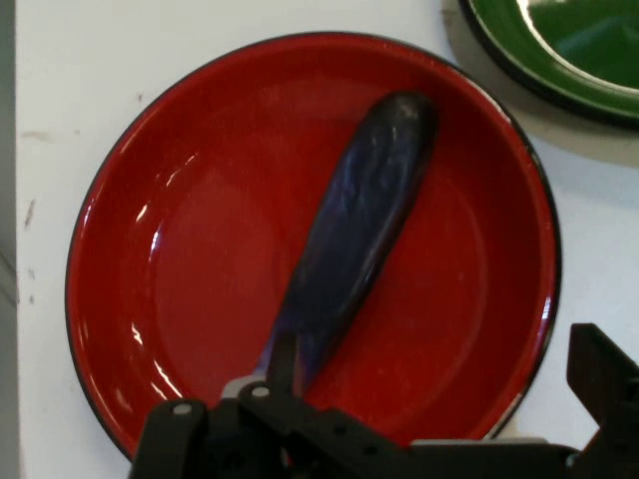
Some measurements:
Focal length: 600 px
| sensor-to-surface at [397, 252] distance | 31 cm |
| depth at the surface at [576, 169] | 30 cm |
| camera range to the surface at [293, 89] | 34 cm |
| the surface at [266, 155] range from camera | 35 cm |
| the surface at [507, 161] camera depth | 29 cm |
